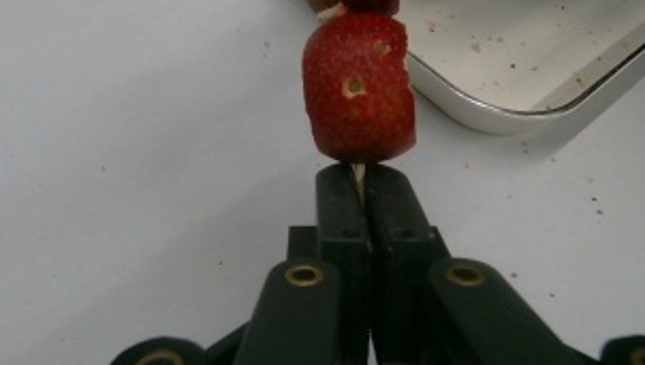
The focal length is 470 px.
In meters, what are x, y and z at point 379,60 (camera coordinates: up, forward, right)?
(0.021, 0.082, 0.010)

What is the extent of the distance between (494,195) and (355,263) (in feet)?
0.30

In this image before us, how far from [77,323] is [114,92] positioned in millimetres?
82

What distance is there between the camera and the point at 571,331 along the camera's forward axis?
0.425 ft

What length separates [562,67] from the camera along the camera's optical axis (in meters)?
0.18

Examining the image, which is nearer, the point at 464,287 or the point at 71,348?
the point at 464,287

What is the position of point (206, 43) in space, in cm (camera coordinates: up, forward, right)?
(5.5, 18.0, -4.6)

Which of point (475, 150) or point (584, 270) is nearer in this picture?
point (584, 270)

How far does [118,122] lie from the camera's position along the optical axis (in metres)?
0.16

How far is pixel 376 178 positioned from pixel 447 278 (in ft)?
0.10

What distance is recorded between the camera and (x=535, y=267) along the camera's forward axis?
139 millimetres

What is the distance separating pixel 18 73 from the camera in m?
0.17

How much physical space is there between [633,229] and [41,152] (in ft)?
0.63

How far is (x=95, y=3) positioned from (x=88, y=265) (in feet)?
0.39

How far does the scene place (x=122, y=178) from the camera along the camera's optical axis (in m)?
0.15

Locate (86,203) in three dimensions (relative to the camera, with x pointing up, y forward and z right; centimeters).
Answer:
(-0.7, 14.0, -7.2)

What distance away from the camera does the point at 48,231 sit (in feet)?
0.44

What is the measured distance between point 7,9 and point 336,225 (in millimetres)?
183

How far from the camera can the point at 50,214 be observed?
13.7 cm

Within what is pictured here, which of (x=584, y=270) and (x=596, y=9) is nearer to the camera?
(x=584, y=270)

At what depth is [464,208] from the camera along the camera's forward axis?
148 millimetres

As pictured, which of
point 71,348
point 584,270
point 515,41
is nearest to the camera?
point 71,348

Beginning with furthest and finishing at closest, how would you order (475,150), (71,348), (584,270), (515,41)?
(515,41) > (475,150) > (584,270) > (71,348)
